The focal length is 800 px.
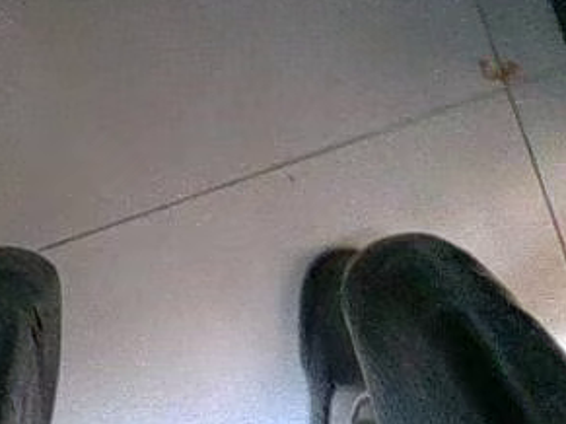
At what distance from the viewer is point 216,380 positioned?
0.617 meters

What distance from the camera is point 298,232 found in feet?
2.050

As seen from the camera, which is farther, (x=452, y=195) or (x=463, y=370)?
(x=452, y=195)

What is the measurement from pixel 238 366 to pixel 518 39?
1.082 ft

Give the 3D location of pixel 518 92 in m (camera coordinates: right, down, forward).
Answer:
(0.176, -0.091, 0.639)

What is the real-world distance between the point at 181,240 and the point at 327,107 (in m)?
0.153

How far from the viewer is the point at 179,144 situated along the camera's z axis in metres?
0.615

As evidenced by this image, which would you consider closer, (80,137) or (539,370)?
(539,370)

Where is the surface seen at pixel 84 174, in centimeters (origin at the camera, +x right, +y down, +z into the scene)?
(-15.6, -3.0, 60.8)

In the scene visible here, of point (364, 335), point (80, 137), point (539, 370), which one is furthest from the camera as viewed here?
point (80, 137)

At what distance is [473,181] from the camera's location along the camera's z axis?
63.8 cm

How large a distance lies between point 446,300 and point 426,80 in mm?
567

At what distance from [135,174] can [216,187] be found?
0.065 meters

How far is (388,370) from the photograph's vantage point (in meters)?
0.095

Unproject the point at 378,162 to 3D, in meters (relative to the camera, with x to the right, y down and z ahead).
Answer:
(0.071, -0.038, 0.631)

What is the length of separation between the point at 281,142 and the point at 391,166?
0.087 meters

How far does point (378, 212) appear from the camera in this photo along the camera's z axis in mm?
632

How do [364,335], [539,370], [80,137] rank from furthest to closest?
1. [80,137]
2. [364,335]
3. [539,370]

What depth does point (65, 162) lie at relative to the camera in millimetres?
606

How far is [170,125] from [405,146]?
183 mm

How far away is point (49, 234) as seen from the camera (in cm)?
60.7

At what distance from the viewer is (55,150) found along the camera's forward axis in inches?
23.77

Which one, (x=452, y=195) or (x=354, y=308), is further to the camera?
(x=452, y=195)
